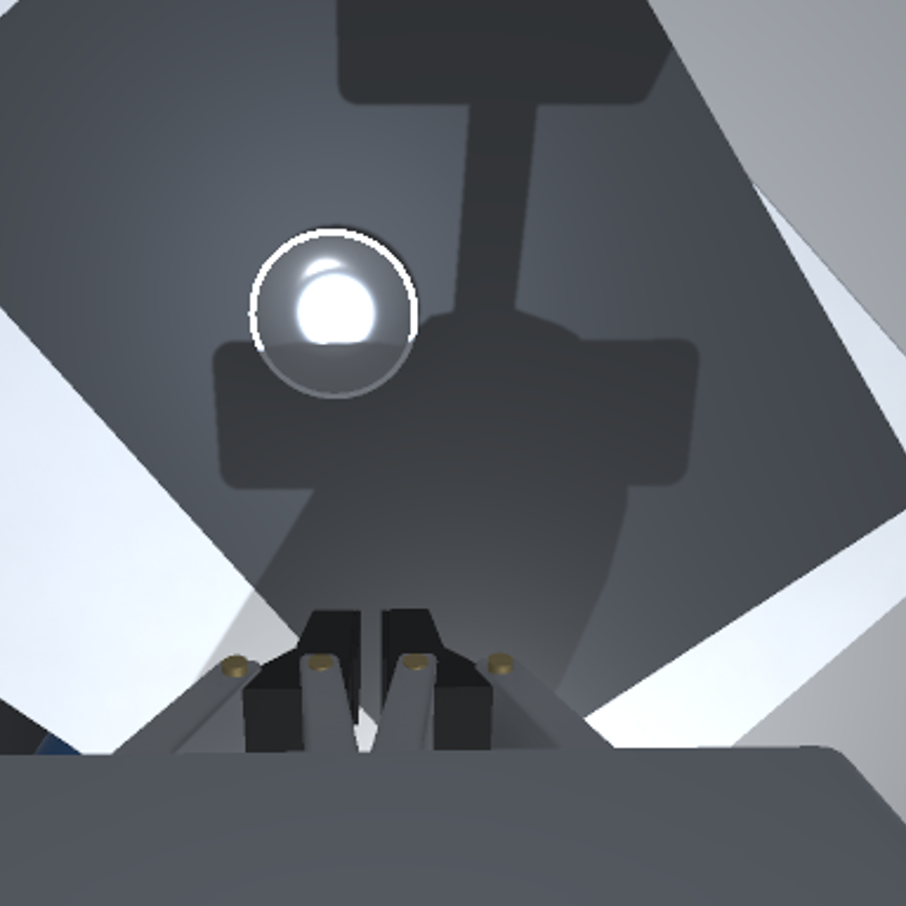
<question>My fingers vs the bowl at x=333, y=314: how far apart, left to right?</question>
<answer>Left 0.026m</answer>
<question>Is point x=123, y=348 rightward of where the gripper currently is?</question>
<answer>No</answer>
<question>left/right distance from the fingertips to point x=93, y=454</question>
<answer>Left 0.171m</answer>
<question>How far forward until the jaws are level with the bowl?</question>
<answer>0.291m</answer>
